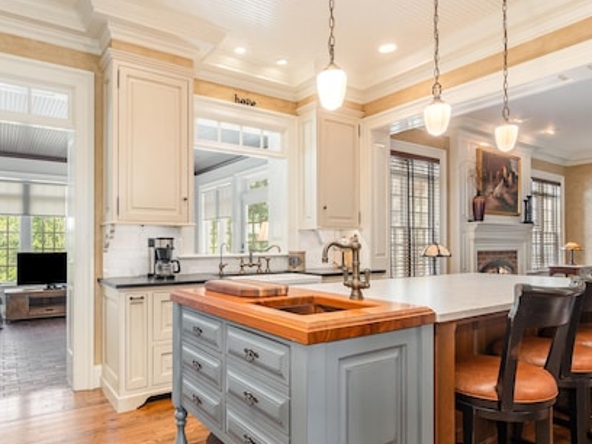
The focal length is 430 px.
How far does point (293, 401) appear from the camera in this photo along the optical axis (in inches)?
52.1

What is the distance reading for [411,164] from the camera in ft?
20.9

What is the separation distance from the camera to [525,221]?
7.72 metres

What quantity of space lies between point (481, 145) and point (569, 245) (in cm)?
289

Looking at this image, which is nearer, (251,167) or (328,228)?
(328,228)

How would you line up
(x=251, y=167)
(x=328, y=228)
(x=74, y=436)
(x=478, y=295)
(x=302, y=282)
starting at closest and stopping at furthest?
(x=478, y=295) → (x=74, y=436) → (x=302, y=282) → (x=328, y=228) → (x=251, y=167)

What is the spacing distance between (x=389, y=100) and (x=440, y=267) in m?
2.76

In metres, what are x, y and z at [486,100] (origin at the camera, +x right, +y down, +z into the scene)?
(1.70, -1.07, 4.09)

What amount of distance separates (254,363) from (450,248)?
5682 millimetres

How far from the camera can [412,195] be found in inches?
251

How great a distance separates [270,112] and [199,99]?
876 millimetres

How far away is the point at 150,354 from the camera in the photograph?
322 cm

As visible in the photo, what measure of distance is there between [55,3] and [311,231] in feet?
10.8

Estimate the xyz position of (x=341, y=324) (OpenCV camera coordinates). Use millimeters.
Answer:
(143, 330, 1357)

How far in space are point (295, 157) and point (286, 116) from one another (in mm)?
472

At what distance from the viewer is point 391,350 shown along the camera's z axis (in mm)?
1506

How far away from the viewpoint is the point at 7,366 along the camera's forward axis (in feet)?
13.6

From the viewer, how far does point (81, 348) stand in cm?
349

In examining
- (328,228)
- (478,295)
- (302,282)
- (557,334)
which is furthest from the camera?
(328,228)

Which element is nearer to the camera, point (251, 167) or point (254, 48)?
point (254, 48)

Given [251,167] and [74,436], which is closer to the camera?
[74,436]

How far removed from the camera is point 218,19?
12.3 feet

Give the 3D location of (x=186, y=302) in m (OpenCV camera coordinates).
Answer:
(-0.52, 0.38, 1.97)
